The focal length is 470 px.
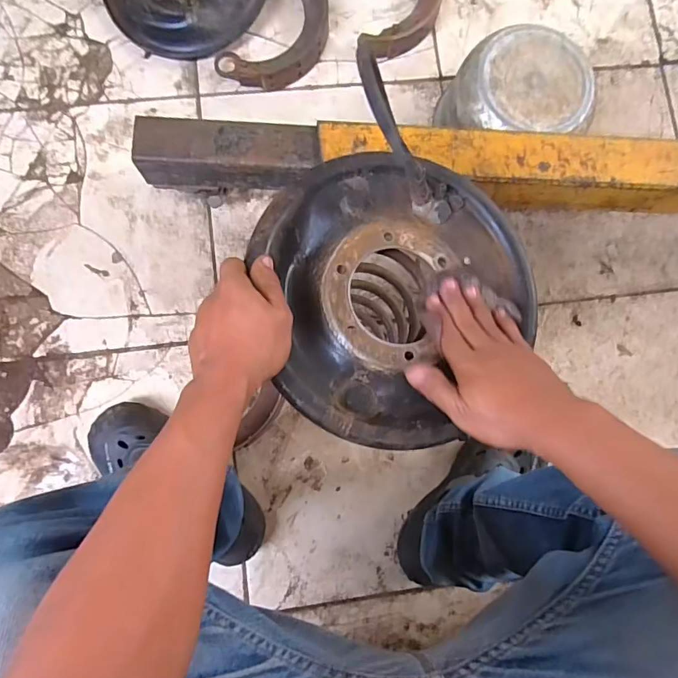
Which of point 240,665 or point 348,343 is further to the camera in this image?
point 348,343

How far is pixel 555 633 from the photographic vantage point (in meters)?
0.327

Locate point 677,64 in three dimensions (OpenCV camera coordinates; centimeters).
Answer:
(58.7, -47.3, 83.3)

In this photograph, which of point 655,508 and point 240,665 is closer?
point 655,508

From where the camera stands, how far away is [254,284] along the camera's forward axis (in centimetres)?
37.7

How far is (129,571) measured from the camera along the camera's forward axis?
228mm

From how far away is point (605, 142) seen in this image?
0.621m

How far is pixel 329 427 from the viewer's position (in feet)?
1.258

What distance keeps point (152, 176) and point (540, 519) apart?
620 mm

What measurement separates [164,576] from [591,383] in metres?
0.701

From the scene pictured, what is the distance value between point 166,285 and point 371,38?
1.675 ft

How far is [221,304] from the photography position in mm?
364

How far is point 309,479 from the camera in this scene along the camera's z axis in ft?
2.261

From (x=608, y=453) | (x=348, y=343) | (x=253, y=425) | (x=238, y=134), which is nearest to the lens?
(x=608, y=453)

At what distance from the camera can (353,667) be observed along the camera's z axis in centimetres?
34.3

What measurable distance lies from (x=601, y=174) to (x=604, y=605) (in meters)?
0.513

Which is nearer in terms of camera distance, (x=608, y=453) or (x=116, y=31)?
(x=608, y=453)

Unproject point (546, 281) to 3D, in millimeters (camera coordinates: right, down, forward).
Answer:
(336, -90, 759)

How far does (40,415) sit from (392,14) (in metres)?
0.853

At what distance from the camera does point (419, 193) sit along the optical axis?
42.8 cm

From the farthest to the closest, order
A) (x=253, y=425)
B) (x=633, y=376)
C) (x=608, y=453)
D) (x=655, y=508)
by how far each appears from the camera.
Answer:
(x=633, y=376)
(x=253, y=425)
(x=608, y=453)
(x=655, y=508)

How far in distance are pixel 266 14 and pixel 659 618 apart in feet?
3.078

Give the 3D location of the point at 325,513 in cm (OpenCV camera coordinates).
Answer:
(-1.9, 26.0, 68.3)
